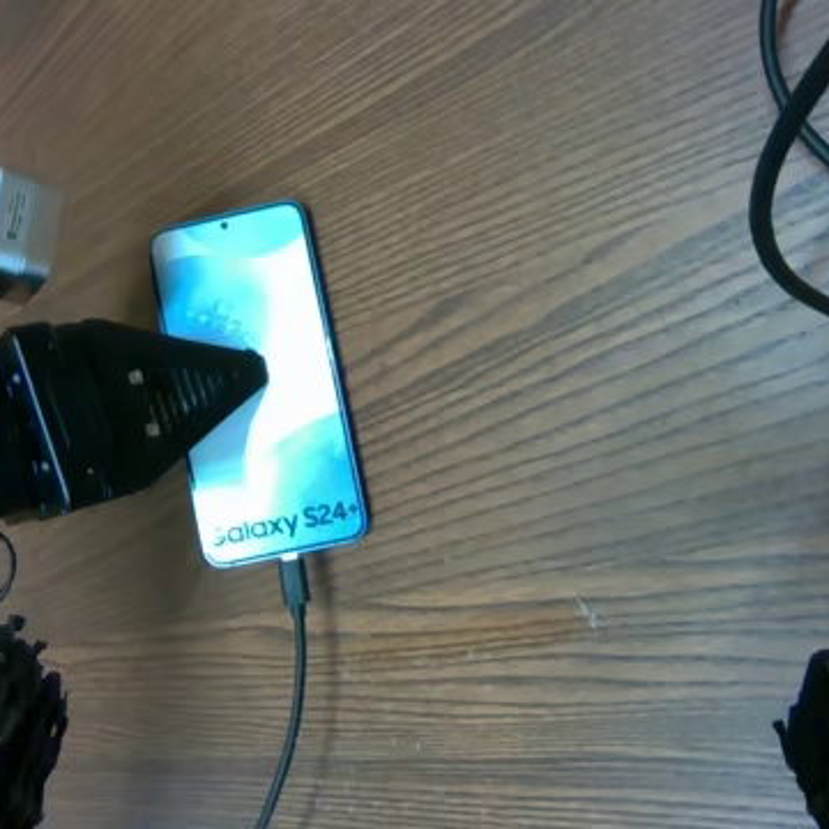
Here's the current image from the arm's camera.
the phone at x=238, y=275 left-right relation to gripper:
left
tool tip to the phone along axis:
28 cm
